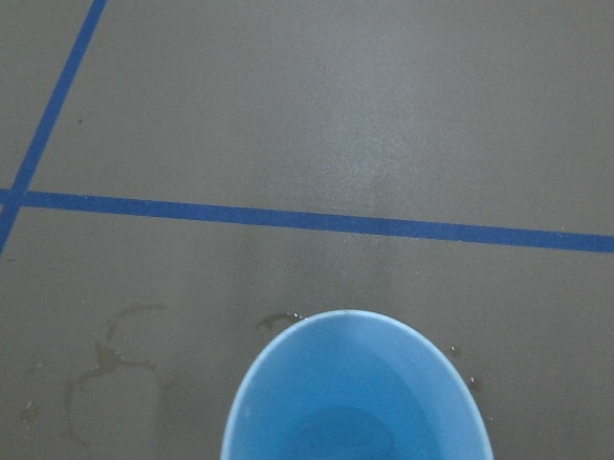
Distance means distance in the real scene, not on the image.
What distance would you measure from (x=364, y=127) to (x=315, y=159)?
3.7cm

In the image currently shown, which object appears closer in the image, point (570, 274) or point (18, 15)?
point (570, 274)

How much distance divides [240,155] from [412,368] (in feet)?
0.534

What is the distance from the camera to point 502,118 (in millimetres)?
291

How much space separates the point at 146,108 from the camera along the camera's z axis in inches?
11.83

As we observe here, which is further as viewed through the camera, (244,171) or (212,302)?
(244,171)

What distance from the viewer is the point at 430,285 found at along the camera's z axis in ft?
0.815

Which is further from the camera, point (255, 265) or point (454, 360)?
point (255, 265)

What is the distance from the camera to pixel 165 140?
0.951 feet

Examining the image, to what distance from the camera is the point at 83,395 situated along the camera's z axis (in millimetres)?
230

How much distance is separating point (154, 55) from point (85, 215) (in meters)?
0.120

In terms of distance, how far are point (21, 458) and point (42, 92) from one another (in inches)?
8.48

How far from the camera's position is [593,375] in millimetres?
228

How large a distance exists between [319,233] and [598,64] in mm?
213

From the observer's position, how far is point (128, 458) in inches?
8.56

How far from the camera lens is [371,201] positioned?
27.0 centimetres

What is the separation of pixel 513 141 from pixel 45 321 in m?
0.275

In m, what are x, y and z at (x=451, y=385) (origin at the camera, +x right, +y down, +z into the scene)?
(0.049, 0.053, 0.164)

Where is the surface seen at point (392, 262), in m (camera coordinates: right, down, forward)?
(0.045, 0.017, 0.254)

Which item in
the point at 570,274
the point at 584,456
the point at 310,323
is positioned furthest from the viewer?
the point at 570,274

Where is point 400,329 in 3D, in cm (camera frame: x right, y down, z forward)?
(3.3, 3.5, 16.8)

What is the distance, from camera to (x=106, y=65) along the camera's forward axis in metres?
0.316

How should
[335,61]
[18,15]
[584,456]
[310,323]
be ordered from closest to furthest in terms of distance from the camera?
[310,323] → [584,456] → [335,61] → [18,15]
